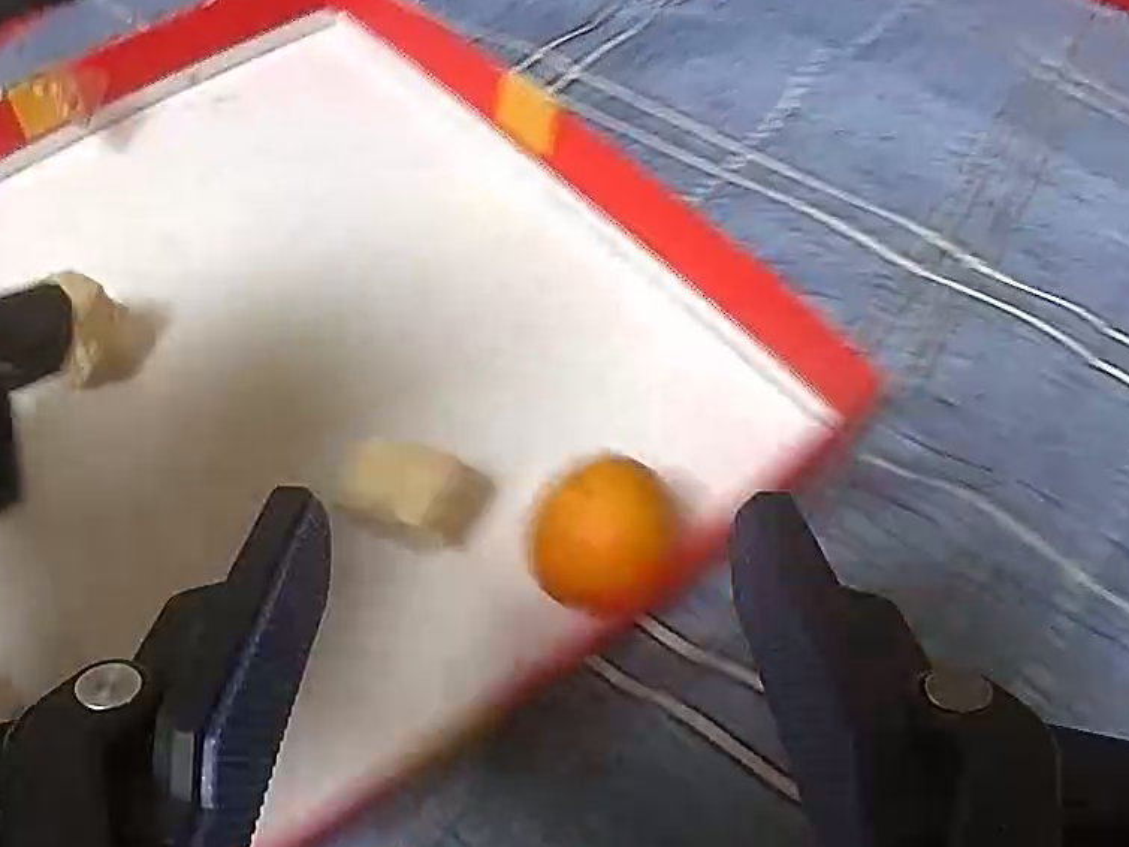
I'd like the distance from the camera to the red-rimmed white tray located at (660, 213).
24.6 cm.

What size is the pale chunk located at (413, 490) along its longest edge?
Best guess, 3.2 cm.

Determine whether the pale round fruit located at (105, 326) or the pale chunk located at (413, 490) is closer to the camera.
The pale chunk is the nearer one.

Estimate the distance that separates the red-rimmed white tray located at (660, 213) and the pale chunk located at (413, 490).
Just about 10.4 cm.

